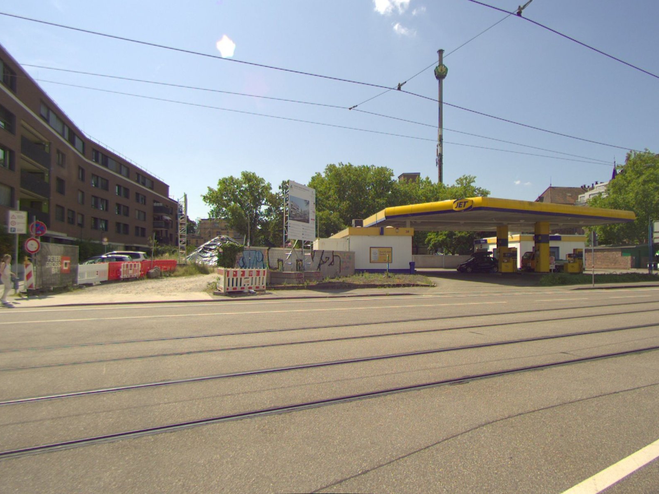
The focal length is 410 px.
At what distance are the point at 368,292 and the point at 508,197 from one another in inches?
639

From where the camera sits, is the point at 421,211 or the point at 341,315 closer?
the point at 341,315

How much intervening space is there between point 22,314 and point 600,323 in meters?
14.3

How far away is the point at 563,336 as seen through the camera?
786 centimetres

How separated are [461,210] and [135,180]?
60.9 m

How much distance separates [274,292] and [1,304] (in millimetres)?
9368

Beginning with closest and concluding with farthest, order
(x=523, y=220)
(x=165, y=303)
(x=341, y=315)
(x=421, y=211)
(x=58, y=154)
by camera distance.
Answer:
(x=341, y=315), (x=165, y=303), (x=421, y=211), (x=523, y=220), (x=58, y=154)

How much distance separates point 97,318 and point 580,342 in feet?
33.5

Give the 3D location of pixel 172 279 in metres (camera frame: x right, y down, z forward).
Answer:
(-8.85, 1.76, 22.77)

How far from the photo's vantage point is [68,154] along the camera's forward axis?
159 feet

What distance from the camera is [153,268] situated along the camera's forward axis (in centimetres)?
2654

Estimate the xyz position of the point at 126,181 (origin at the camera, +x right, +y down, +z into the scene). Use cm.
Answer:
(-3424, -1062, 6824)

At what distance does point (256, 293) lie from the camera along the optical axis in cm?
1690

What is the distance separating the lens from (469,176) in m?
77.1

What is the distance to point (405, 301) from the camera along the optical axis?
13883 mm

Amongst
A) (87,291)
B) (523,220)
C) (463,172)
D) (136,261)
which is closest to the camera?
(87,291)

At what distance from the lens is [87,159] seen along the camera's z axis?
55.5m

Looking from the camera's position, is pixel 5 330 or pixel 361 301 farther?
pixel 361 301

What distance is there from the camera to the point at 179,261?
3292cm

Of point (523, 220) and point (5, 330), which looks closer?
point (5, 330)

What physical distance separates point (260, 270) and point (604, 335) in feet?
45.5

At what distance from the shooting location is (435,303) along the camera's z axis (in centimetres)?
1339

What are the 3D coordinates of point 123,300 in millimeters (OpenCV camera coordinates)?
(-7467, 1861, 14675)
